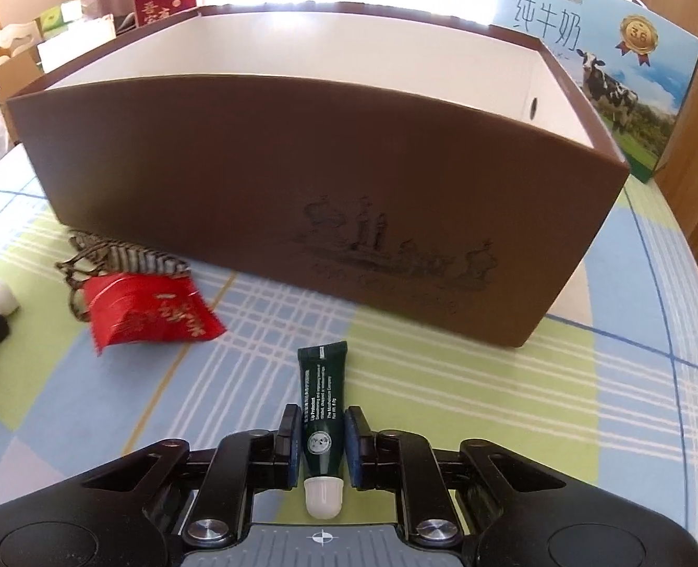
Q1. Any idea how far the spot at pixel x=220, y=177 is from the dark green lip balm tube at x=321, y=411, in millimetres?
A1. 111 millimetres

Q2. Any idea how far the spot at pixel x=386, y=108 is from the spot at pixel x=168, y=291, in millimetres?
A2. 134 millimetres

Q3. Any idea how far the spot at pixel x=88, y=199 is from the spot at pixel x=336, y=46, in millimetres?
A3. 256 millimetres

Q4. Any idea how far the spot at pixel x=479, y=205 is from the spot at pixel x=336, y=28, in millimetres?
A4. 273 millimetres

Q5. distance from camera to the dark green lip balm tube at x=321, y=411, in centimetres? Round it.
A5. 14 centimetres

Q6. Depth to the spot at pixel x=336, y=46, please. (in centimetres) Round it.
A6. 32 centimetres

